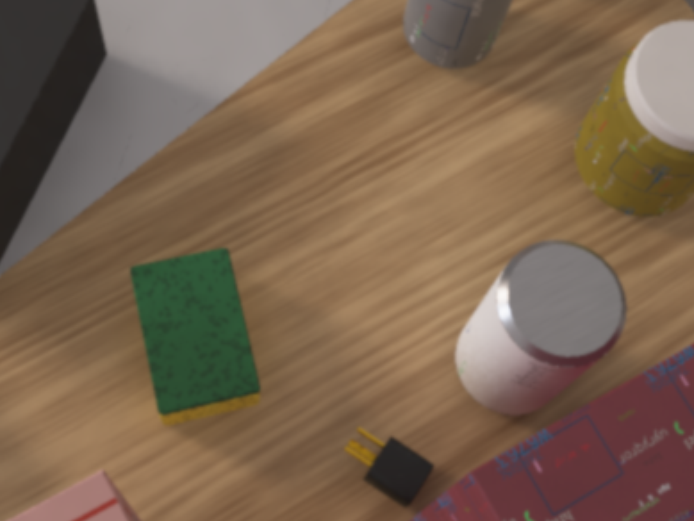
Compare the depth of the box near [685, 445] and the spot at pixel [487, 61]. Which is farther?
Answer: spot at pixel [487, 61]
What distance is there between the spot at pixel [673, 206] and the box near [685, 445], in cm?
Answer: 36.4
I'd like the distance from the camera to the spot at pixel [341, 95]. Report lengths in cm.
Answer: 70.0
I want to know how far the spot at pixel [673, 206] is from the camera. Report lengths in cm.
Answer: 67.3
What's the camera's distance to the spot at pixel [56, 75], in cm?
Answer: 62.0
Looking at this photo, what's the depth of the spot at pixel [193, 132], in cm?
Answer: 68.2
